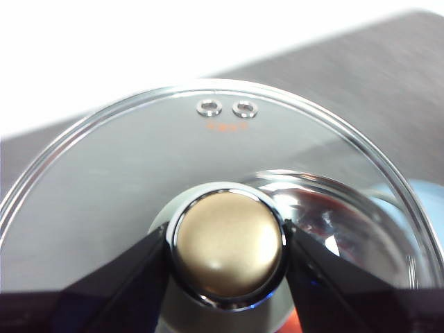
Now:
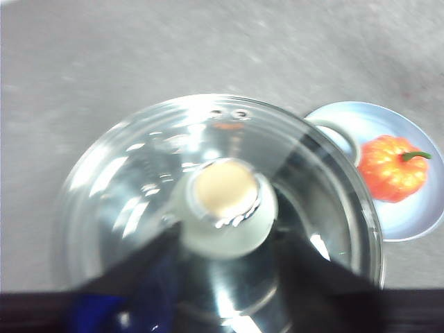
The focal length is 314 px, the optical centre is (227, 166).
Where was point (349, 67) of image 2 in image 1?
[413, 152]
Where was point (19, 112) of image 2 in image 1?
[138, 177]
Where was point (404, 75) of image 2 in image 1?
out of view
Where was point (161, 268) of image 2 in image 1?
on the gripper
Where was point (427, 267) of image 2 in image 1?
out of view
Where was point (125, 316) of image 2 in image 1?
on the gripper
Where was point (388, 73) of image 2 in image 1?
out of view
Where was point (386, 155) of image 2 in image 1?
out of view
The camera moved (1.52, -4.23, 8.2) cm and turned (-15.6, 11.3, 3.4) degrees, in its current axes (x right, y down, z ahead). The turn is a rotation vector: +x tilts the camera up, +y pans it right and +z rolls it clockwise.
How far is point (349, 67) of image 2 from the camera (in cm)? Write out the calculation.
In image 1: (413, 152)
Lens distortion: small
Without the rotation = (413, 152) rotated by (15.6, -11.3, -3.4) degrees = (341, 59)
Parallax in x = 341 - 349 = -8 px, too small to triangulate
Estimated depth ≈ 52.3 cm
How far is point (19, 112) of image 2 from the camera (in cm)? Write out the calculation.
In image 1: (138, 177)
Lens distortion: small
Without the rotation = (138, 177) rotated by (15.6, -11.3, -3.4) degrees = (60, 95)
Parallax in x = 60 - 19 = 41 px
Pixels from centre = 60 - 227 = -167 px
Depth = (focal length · move right - pixels from centre · move ahead) / parallax = (314 · 1.52 - (-167) · 8.2) / 41 = (477.28 - (-1369.4)) / 41 = 1846.68 / 41 = 45.0 cm
